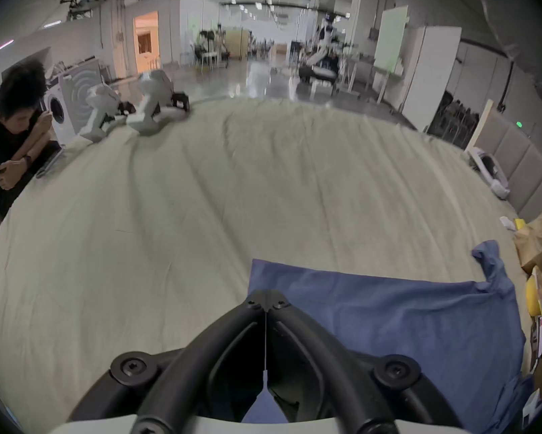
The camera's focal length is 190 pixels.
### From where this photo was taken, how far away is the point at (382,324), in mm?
170

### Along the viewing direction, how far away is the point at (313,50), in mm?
2647

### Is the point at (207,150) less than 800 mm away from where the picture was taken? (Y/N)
Y

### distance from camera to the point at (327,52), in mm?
2512

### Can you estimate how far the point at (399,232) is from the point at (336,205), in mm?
114

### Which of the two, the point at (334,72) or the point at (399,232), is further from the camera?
point at (334,72)

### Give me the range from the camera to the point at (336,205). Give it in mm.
283

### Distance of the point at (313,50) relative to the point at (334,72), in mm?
601

